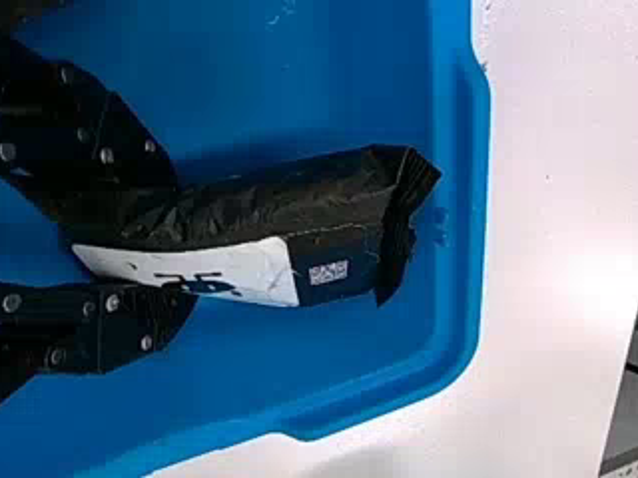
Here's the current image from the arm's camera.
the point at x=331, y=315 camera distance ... 7.7 inches.
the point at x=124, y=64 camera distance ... 6.3 inches.
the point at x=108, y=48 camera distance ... 6.1 inches.
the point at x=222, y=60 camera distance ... 6.6 inches.
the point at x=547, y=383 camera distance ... 12.6 inches.
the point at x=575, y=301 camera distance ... 11.4 inches.
